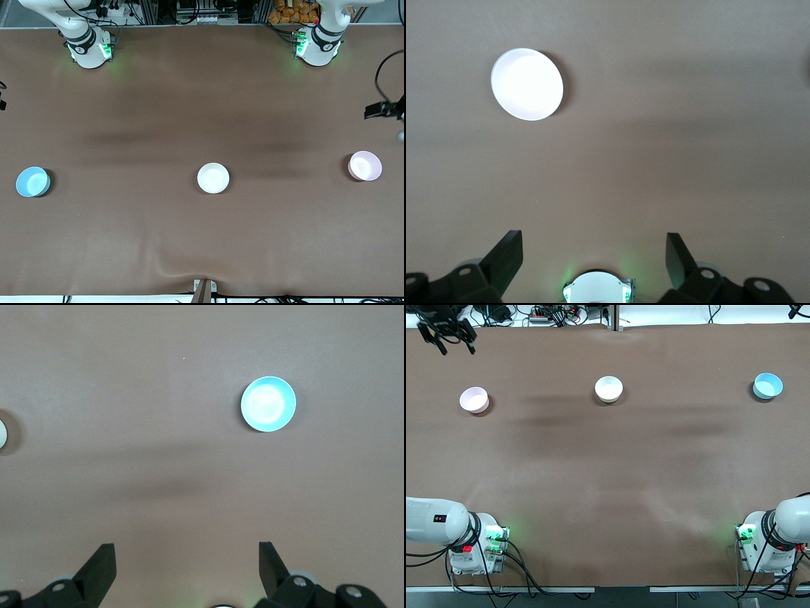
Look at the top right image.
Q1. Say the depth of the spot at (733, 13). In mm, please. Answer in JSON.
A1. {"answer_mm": 408}

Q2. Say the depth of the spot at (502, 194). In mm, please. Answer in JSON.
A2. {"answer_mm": 543}

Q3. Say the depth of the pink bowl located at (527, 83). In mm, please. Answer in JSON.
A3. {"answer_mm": 442}

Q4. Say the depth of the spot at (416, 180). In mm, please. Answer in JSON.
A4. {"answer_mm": 525}

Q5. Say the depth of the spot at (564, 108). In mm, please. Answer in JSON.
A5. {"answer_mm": 470}

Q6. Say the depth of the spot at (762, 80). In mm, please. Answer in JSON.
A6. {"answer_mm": 453}

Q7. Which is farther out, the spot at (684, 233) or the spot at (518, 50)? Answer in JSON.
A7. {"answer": "spot at (684, 233)"}

